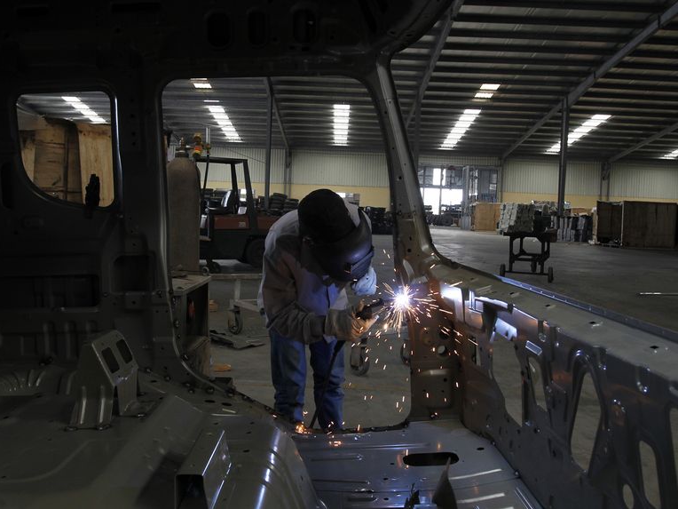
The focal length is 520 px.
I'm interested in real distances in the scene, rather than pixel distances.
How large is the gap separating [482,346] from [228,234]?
894 centimetres

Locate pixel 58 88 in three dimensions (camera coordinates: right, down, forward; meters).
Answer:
(-1.24, -0.73, 2.29)

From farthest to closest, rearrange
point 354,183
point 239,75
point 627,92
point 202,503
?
point 354,183, point 627,92, point 239,75, point 202,503

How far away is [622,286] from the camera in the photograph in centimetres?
889

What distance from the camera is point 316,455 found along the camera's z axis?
2121 millimetres

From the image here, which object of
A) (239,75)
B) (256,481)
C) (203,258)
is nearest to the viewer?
(256,481)

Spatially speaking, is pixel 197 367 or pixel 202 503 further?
pixel 197 367

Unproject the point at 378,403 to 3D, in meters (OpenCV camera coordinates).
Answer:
(0.29, 1.08, 3.78)

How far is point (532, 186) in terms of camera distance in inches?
1108

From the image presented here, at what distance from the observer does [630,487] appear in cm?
105

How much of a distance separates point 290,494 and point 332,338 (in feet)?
5.02

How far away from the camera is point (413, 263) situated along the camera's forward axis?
2320 millimetres

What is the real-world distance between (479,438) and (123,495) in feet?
4.70

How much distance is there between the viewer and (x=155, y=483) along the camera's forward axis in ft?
3.68

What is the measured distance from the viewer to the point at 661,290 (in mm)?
8542

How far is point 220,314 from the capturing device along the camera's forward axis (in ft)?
22.5

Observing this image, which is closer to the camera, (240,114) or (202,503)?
(202,503)

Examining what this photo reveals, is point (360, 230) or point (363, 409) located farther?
point (363, 409)

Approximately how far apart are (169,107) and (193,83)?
308 cm

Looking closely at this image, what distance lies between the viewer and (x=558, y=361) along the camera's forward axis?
1.29 meters

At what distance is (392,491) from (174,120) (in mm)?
20069

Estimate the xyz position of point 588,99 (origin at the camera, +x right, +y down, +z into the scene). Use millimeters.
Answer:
(8728, -5427, 18233)

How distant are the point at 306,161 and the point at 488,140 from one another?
8.96 meters
